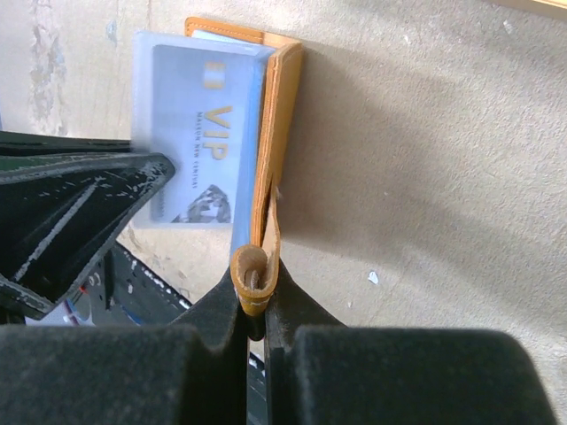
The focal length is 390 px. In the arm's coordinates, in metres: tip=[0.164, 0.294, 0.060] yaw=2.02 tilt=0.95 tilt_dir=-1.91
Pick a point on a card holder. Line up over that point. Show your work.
Card holder: pixel (255, 274)
Spot straight below the gripper: (334, 229)
Error right in the image ~ 0.024 m, ignoring height (the point only appears left of the landing spot because of the viewpoint)
Error up in the image ~ 0.008 m, ignoring height (the point only appears below the landing spot because of the viewpoint)
Image right, in the arm's axes = (cos(yaw), sin(yaw)) = (cos(2.02), sin(2.02)) = (-0.434, 0.901)
Image up, in the arm's axes = (-sin(yaw), cos(yaw)) = (-0.901, -0.434)
Move = error right * image right + error up * image up = 0.024 * (-0.434, 0.901) + 0.008 * (-0.901, -0.434) = (-0.018, 0.018) m
Goal = tip + move = (0.164, 0.294) + (-0.018, 0.018) = (0.146, 0.312) m
Distance to move = sqrt((-0.018)**2 + 0.018**2) = 0.025 m
Lined up already (within 0.02 m)? 0.025 >= 0.02, so no
